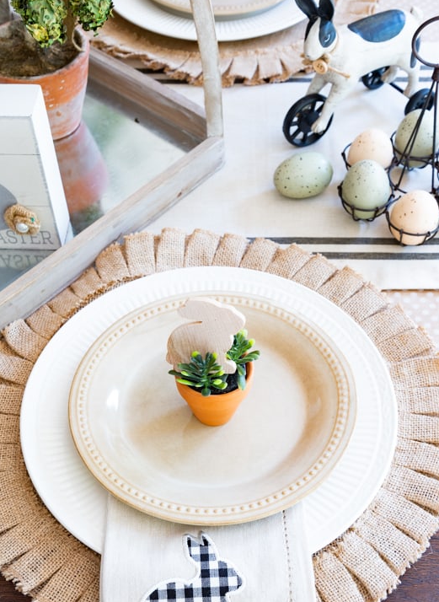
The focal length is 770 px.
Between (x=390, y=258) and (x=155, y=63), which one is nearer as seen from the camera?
(x=390, y=258)

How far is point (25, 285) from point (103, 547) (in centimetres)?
38

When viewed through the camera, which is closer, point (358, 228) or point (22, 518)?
point (22, 518)

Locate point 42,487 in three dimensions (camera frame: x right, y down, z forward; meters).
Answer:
(-0.18, 0.19, 0.77)

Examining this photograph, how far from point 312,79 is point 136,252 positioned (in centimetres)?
48

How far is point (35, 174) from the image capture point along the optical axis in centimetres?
99

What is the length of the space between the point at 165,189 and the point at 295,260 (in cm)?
24

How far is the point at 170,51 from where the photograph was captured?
1.37m

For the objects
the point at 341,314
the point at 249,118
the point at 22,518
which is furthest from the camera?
the point at 249,118

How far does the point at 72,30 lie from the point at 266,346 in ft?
1.81

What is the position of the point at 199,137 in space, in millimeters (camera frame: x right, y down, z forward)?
(-31, -254, 1204)

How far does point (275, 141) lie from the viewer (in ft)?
4.10

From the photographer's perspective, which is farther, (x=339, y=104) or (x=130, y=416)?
(x=339, y=104)

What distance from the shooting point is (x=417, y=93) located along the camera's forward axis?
4.04 ft

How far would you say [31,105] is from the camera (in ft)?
3.06

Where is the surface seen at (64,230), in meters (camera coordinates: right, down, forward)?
(-0.21, -0.10, 1.07)

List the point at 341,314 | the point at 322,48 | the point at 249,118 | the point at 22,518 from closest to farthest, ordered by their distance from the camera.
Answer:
the point at 22,518
the point at 341,314
the point at 322,48
the point at 249,118

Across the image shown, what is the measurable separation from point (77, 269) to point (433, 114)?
1.82 feet

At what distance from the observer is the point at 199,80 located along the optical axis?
1330 millimetres

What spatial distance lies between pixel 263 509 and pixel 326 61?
0.67 metres

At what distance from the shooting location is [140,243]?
1.04 m

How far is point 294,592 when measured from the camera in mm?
707

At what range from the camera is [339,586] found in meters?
0.73
